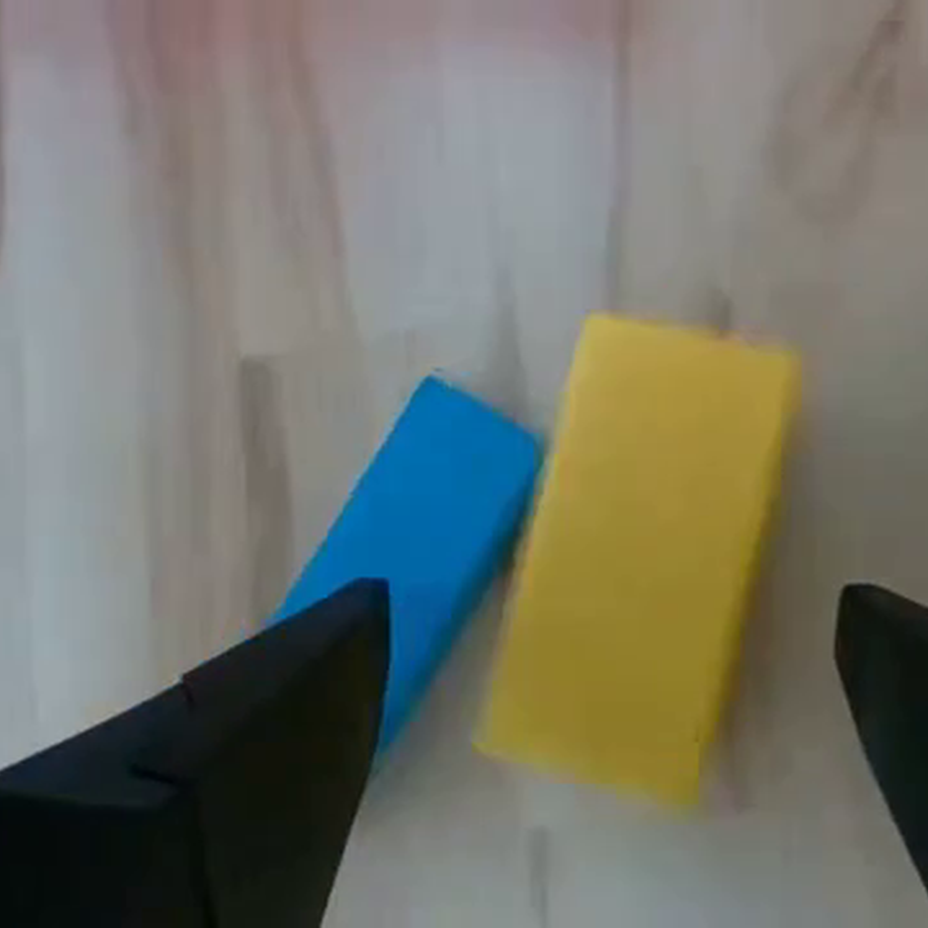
the blue block at (411,540) lateral side relative to the gripper = left
TCP lateral offset to the yellow block at (640,558) = right by 0.3cm
remaining stroke from fingertips to the blue block at (411,540) = 2.0cm
